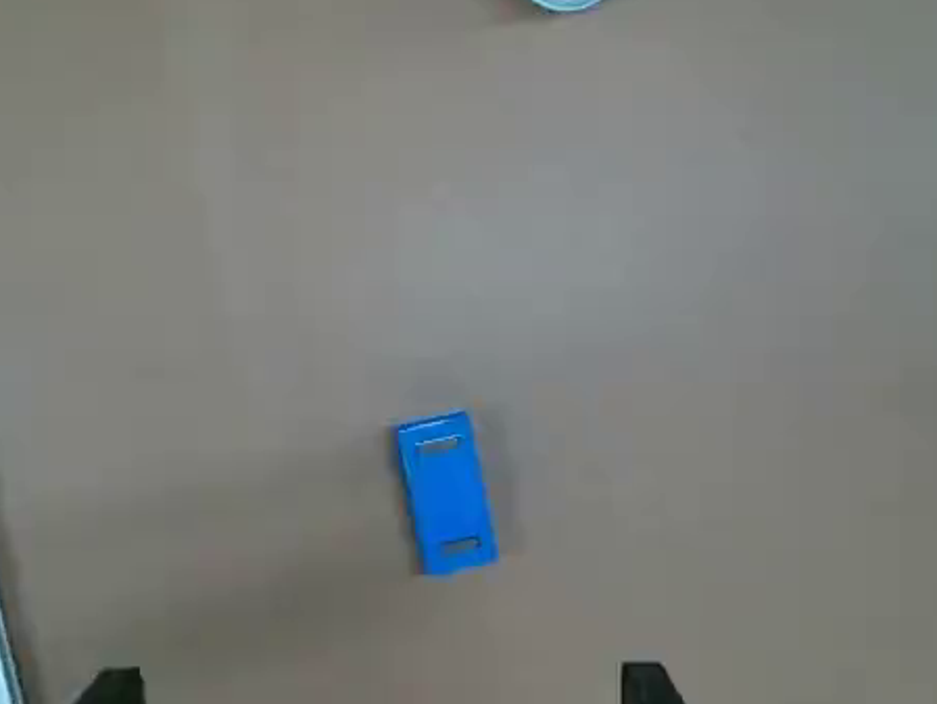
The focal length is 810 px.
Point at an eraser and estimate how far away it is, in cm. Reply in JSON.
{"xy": [447, 491], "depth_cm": 55.9}
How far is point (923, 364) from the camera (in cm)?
59.6
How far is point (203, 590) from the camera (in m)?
0.588
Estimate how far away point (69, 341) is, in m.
0.577
